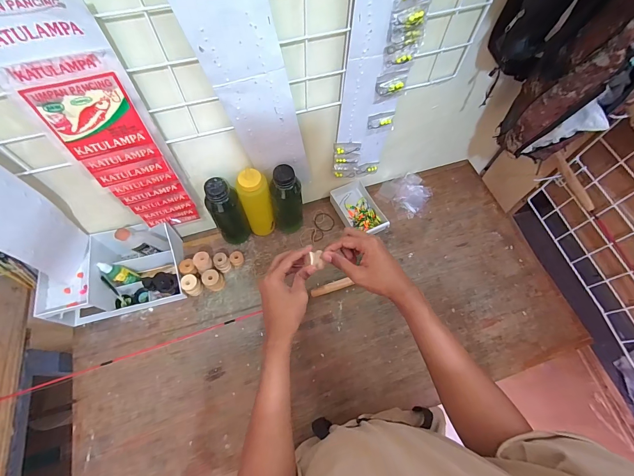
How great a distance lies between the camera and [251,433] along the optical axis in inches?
14.92

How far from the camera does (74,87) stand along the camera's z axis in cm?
34.7

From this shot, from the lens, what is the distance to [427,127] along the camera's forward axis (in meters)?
0.663

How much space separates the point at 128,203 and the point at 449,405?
1.880 ft

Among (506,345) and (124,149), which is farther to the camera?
(506,345)

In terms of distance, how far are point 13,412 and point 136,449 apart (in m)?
0.198

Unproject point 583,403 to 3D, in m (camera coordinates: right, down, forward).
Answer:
(0.636, 0.395, 0.738)

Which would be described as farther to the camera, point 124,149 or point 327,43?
point 327,43

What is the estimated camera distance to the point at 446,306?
2.141ft

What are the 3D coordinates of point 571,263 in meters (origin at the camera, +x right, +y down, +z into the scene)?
(0.569, 0.056, 0.691)

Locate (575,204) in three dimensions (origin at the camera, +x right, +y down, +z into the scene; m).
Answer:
(0.542, -0.070, 0.646)

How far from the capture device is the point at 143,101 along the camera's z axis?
0.409 m

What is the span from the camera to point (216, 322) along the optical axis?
0.630m

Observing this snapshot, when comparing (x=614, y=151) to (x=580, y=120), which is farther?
(x=614, y=151)

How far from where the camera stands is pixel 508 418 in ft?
1.146

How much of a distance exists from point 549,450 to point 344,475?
182mm

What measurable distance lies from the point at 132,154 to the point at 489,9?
556 mm

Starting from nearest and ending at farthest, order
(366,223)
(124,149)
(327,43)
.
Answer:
(124,149) → (327,43) → (366,223)

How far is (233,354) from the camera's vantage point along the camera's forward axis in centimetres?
60.8

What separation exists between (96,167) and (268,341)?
0.342 m

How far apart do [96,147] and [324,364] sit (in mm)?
514

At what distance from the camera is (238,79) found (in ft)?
1.329

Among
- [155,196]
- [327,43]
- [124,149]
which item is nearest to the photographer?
[124,149]
